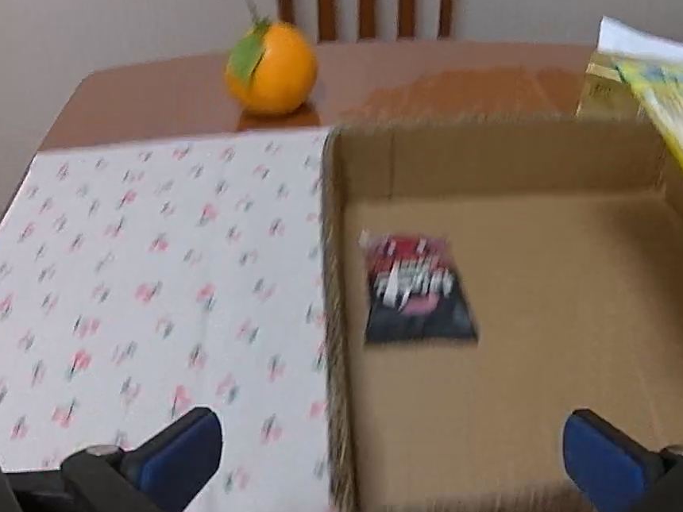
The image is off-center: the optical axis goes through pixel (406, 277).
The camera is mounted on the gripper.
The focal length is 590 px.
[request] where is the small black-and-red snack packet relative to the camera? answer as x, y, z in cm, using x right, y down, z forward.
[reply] [1.3, 0.7, 31.3]
